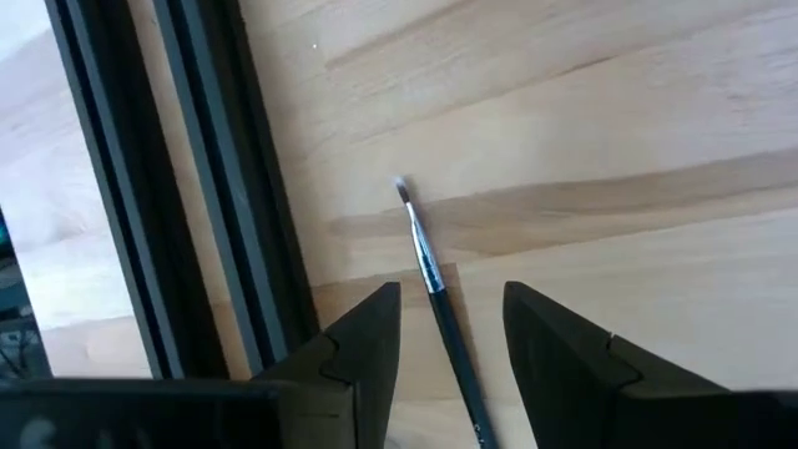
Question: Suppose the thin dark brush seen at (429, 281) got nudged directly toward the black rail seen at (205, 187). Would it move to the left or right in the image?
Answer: Left.

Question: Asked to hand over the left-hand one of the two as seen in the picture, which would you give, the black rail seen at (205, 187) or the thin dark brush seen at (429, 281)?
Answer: The black rail.

